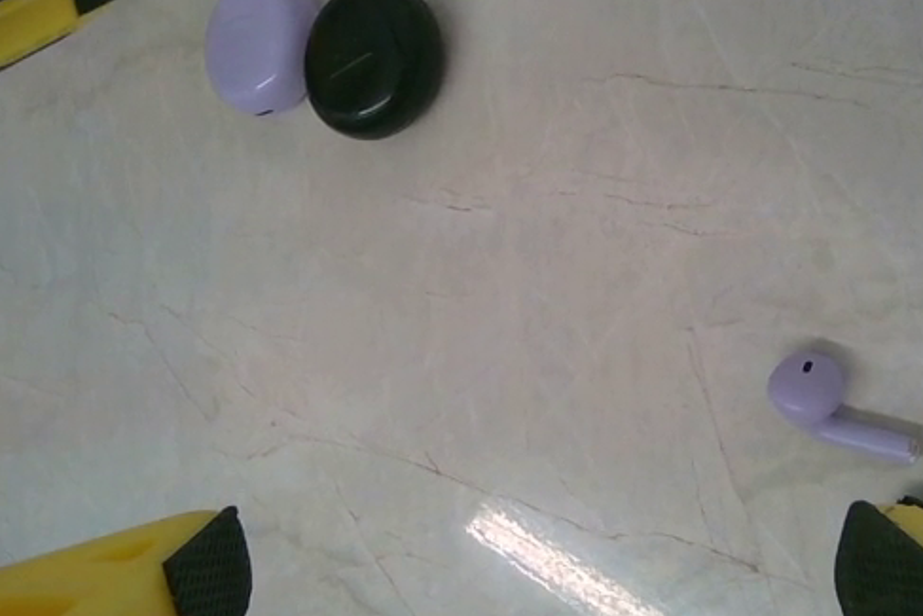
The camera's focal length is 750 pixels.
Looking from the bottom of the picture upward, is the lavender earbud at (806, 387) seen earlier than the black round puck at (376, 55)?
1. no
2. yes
2
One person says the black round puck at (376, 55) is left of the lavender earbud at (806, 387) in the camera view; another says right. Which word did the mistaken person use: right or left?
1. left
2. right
2
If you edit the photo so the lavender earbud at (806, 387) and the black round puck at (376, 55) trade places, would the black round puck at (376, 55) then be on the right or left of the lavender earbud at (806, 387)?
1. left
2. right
2
